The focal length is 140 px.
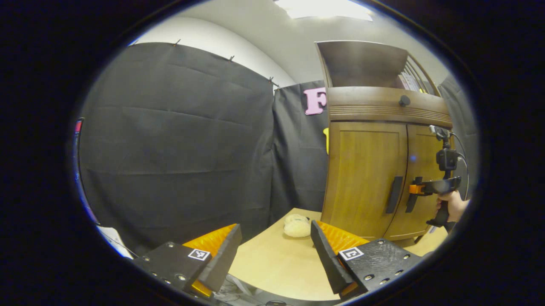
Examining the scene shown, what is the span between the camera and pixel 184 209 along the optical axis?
0.741 metres

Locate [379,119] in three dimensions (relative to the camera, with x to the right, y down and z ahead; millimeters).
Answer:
(425, -158, 401)

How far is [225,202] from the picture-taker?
1.022 meters

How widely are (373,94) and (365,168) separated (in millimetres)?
357

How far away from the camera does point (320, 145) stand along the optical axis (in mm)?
1248

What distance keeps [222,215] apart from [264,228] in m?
0.593

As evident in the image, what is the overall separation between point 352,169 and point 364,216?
253 millimetres

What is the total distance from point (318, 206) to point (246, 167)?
0.823m

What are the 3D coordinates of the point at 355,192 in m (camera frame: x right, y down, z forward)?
(0.338, 0.174, 0.463)

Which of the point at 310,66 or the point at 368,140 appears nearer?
the point at 368,140

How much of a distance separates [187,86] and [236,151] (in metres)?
0.750

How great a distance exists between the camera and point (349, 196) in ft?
1.557

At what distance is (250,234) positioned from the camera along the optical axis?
1169 millimetres

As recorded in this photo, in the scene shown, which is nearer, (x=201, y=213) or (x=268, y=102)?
(x=201, y=213)

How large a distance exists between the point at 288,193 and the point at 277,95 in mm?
1350

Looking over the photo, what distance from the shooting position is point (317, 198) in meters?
1.214

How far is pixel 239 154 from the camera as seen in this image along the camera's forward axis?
3.830 feet

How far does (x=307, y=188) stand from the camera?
50.52 inches

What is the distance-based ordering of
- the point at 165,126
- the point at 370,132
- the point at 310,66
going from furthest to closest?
the point at 310,66
the point at 165,126
the point at 370,132

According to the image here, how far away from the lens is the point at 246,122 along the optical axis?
1247 millimetres

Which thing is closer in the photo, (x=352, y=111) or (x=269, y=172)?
(x=352, y=111)

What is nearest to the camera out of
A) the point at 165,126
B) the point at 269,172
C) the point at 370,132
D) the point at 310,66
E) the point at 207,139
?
the point at 370,132

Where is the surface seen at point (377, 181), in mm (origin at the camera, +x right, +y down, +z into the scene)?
(412, 119, 413)
